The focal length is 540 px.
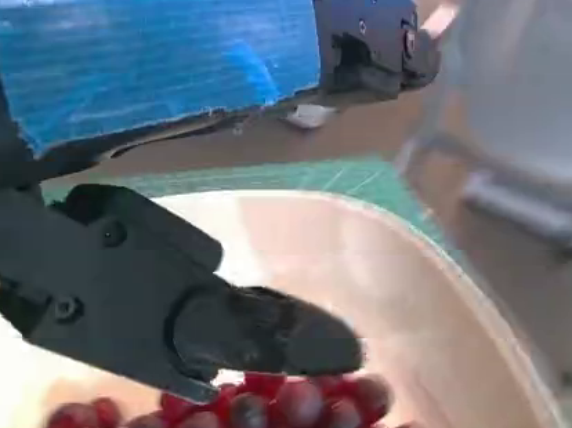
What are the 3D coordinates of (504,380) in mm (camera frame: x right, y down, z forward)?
(95, 73, 229)

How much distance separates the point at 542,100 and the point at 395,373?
0.868 metres

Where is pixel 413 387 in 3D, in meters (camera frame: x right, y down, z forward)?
(0.064, 0.086, 0.266)

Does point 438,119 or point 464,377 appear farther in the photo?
point 438,119

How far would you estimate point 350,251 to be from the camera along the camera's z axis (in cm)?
30.1

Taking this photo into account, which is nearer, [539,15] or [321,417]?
[321,417]

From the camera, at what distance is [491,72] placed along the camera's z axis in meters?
1.010

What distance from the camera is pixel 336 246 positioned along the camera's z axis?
0.302m

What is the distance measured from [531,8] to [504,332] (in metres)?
0.852

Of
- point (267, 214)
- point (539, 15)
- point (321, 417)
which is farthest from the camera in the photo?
point (539, 15)

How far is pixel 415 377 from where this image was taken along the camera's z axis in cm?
26.7

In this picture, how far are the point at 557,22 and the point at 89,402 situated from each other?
3.120ft

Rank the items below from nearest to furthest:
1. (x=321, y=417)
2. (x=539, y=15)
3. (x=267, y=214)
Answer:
(x=321, y=417), (x=267, y=214), (x=539, y=15)

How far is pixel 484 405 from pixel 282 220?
138mm

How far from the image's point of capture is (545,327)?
131.2cm

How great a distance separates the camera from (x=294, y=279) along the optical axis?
0.306 meters

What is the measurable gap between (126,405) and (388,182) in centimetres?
26.8

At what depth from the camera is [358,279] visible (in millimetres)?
299

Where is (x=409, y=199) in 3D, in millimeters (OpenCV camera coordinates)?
(98, -11, 422)

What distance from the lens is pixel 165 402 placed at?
206 millimetres

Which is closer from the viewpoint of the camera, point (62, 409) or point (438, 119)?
point (62, 409)

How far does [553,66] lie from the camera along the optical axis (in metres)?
0.934

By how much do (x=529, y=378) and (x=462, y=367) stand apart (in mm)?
32
